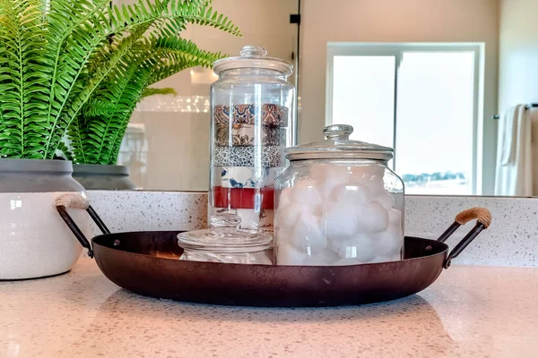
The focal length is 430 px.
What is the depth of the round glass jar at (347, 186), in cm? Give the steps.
Edge pixels: (339, 124), (339, 264)
Actual span ~ 18.4 cm
Span in the image = 264 - 124 = 140 px
Depth = focal length * actual span / span in the image = 430 * 18.4 / 140 = 56.5 cm
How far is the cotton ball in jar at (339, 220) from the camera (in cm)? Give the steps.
Edge pixels: (340, 202), (340, 239)
Actual span ~ 4.6 cm
Span in the image = 239 - 202 = 37 px
Depth = focal length * actual span / span in the image = 430 * 4.6 / 37 = 53.5 cm
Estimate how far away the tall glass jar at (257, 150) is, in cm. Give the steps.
Edge pixels: (253, 46), (250, 229)
Actual span ~ 30.4 cm
Span in the image = sqrt((253 - 250)**2 + (229 - 46)**2) = 183 px
Depth = focal length * actual span / span in the image = 430 * 30.4 / 183 = 71.4 cm
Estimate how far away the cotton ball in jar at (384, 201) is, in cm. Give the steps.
Edge pixels: (377, 193), (392, 207)
Actual span ~ 2.8 cm
Span in the image = sqrt((392 - 377)**2 + (207 - 193)**2) = 21 px
Depth = focal length * actual span / span in the image = 430 * 2.8 / 21 = 57.3 cm
